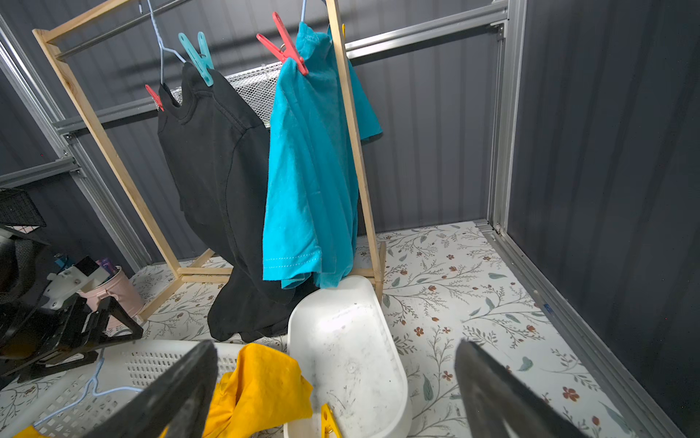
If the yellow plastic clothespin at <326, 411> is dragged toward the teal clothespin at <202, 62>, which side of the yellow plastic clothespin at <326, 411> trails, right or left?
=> Right.
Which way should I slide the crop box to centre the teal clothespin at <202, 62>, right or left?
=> Left.
